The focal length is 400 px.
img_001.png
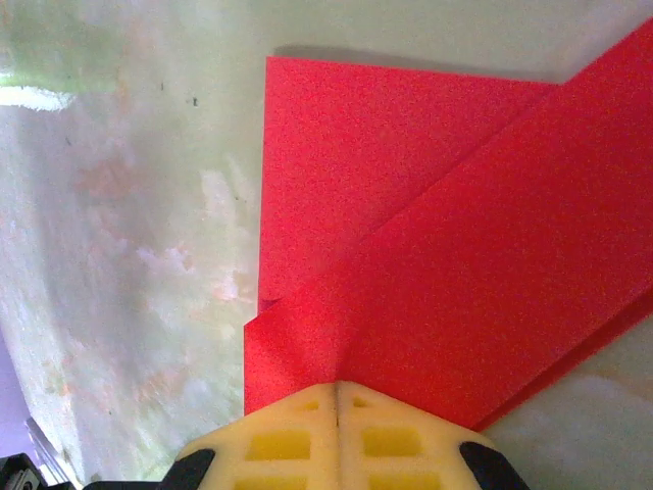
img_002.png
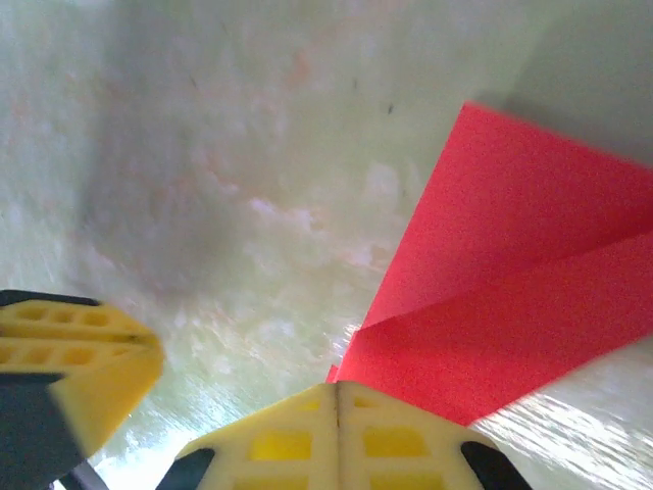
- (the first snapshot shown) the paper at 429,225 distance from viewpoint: 6.7 cm
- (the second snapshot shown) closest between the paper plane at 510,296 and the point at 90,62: the paper plane at 510,296
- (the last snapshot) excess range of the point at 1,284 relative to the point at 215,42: 24.2 cm
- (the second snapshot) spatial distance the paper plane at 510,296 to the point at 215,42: 16.0 cm
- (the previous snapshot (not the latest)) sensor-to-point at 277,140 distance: 8.4 cm
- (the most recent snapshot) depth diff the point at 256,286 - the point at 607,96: 8.5 cm
